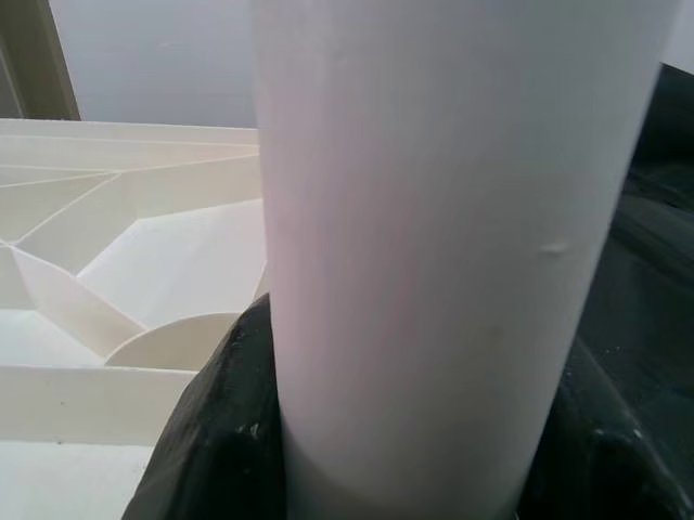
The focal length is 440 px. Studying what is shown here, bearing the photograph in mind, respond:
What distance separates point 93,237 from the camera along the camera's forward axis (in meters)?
0.24

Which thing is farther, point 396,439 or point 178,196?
point 178,196

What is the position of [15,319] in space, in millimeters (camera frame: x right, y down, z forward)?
(-151, 29, 196)

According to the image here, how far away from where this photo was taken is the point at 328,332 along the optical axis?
0.171 feet

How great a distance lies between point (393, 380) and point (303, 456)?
1.9 cm

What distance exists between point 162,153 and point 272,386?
0.29 metres

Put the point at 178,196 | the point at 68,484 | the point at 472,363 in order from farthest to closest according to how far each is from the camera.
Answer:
1. the point at 178,196
2. the point at 68,484
3. the point at 472,363

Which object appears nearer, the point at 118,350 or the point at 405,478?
the point at 405,478

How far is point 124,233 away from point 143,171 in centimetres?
4.2

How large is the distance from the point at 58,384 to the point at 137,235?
0.15 m

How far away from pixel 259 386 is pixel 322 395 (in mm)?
10

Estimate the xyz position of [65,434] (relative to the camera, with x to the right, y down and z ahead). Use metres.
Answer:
(-0.089, 0.057, 0.136)

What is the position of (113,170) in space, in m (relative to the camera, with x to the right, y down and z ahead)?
(-0.161, -0.057, 0.297)

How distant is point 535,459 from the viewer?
6.0 cm

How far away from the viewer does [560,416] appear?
57 millimetres

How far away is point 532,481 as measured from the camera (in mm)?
60

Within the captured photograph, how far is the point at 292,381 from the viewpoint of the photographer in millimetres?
57

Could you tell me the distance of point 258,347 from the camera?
0.07m

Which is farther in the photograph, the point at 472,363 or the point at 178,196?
the point at 178,196

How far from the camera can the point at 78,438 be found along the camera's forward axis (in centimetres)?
13.6

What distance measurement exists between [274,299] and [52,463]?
0.12m

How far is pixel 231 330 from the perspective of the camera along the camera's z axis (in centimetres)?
7.1

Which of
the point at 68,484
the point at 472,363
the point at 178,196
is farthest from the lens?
the point at 178,196
